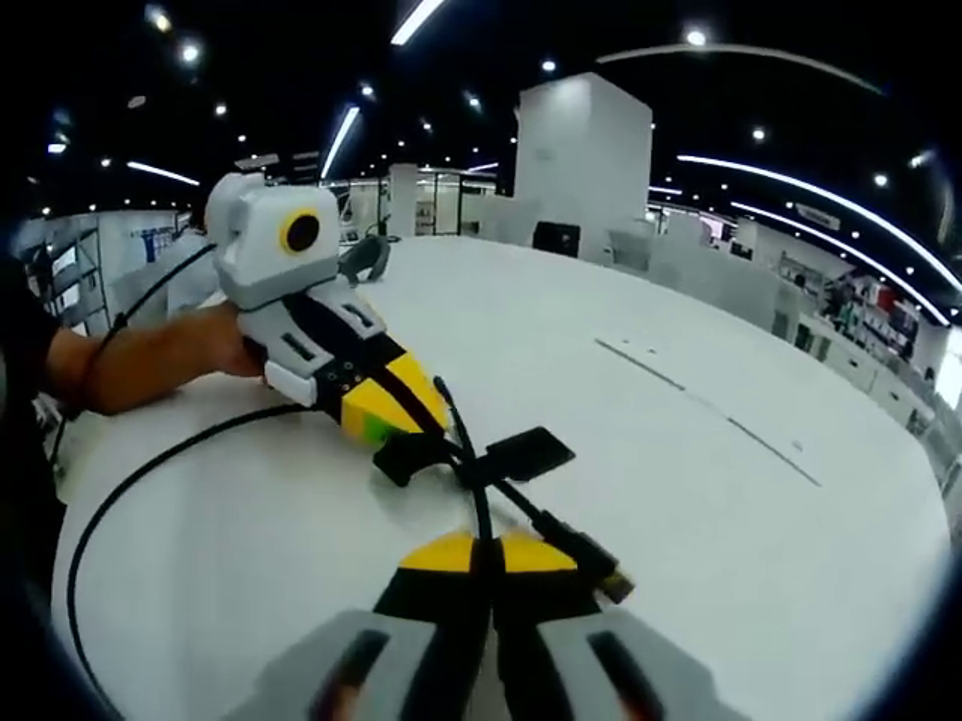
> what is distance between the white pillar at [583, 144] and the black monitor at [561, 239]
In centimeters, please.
94.9 centimeters.
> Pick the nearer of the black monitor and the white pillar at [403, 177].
The black monitor.
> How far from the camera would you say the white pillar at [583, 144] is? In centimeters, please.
208.8 centimeters.
